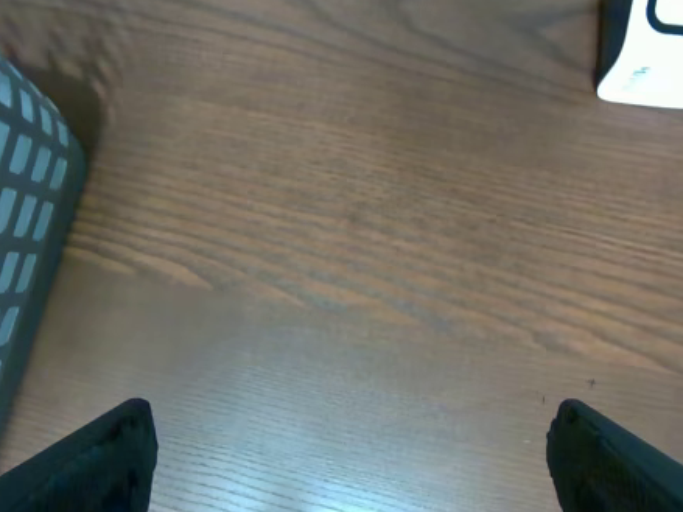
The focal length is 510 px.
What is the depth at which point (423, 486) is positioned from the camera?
14.34 inches

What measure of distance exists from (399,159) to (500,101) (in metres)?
0.092

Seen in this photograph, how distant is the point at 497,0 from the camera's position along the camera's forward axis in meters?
0.400

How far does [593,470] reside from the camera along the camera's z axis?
0.079 m

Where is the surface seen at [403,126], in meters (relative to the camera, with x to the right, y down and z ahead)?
(0.049, -0.101, 0.392)

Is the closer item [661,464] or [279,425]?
[661,464]

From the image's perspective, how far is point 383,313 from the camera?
1.240ft

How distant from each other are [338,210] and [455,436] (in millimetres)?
187

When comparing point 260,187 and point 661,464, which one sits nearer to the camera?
point 661,464

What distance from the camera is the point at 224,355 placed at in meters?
0.379

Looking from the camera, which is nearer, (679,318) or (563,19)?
(679,318)

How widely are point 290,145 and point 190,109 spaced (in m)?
0.085

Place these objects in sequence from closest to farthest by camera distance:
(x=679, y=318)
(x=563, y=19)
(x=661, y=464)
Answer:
(x=661, y=464) < (x=679, y=318) < (x=563, y=19)

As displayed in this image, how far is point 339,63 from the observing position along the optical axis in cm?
39.9

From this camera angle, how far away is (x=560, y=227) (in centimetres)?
37.9

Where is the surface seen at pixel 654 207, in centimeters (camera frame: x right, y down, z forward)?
(23.9, -3.7, 37.8)

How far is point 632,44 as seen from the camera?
0.330 metres

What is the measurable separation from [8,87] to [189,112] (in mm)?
136

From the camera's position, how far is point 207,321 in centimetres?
38.2

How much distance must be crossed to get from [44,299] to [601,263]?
419mm

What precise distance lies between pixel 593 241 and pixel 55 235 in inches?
15.59

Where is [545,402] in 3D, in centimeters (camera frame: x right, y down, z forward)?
(14.9, 10.7, 36.7)

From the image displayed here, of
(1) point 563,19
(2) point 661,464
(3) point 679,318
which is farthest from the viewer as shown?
(1) point 563,19
